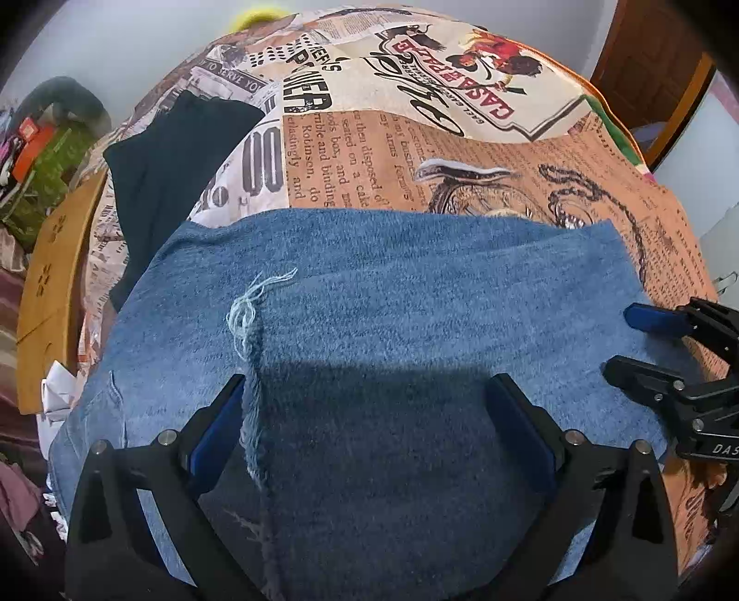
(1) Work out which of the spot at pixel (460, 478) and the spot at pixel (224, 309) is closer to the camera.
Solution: The spot at pixel (460, 478).
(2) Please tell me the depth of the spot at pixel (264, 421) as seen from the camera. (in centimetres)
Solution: About 9.6 cm.
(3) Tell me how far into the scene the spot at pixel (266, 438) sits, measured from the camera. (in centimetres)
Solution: About 9.3 cm.
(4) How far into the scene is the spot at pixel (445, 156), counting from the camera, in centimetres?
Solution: About 21.5 cm.
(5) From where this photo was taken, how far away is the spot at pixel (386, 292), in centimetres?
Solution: About 13.3 cm.
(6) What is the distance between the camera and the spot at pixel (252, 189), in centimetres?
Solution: About 17.8 cm.
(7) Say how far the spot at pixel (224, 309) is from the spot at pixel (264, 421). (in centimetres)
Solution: About 6.0 cm.
